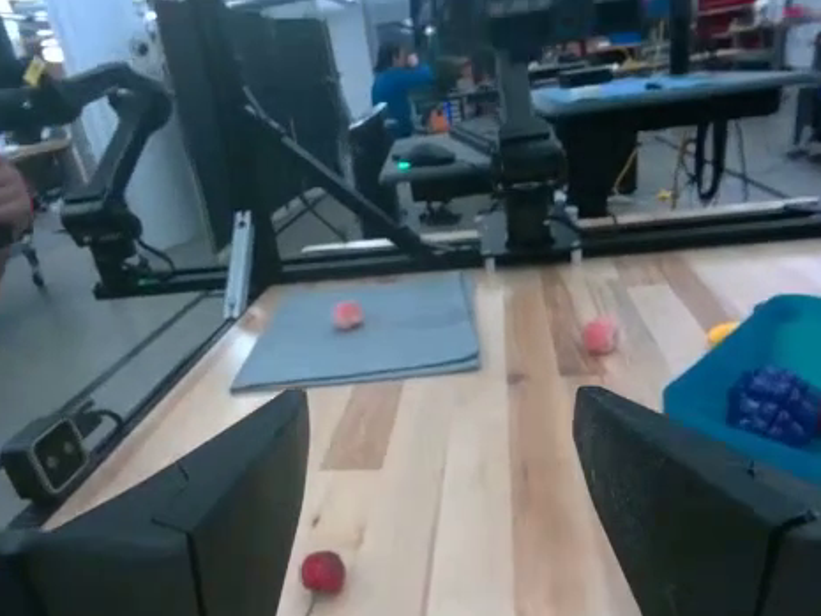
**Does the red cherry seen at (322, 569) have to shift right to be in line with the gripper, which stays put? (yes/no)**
Yes

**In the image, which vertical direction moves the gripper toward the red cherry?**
Down

